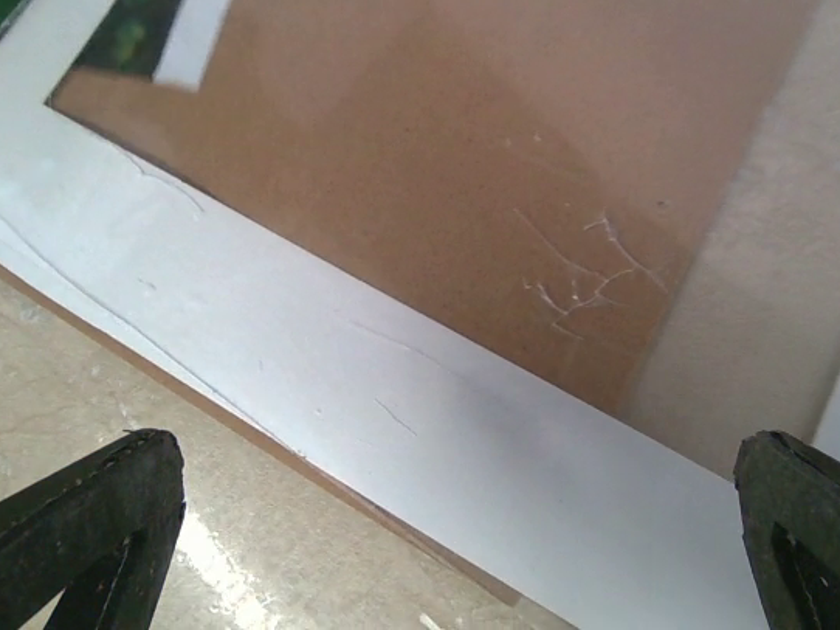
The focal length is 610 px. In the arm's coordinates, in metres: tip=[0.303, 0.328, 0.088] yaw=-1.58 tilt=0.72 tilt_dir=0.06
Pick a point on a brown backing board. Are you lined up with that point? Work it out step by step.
Brown backing board: at (487, 95)
Spot straight below the gripper: (478, 446)
Offset right in the picture ≈ 0.003 m
Offset up in the picture ≈ 0.107 m
Picture right, in the arm's axes = (cos(yaw), sin(yaw)) = (cos(-1.58), sin(-1.58)) = (-0.009, -1.000)
Picture up, in the arm's axes = (-sin(yaw), cos(yaw)) = (1.000, -0.009)
Move = offset right * picture right + offset up * picture up = 0.003 * (-0.009, -1.000) + 0.107 * (1.000, -0.009) = (0.107, -0.004) m
Target = tip + move = (0.303, 0.328) + (0.107, -0.004) = (0.410, 0.324) m
Length of the move = sqrt(0.107^2 + (-0.004)^2) = 0.107 m
Lined up (within 0.02 m)? 0.107 >= 0.02, so no
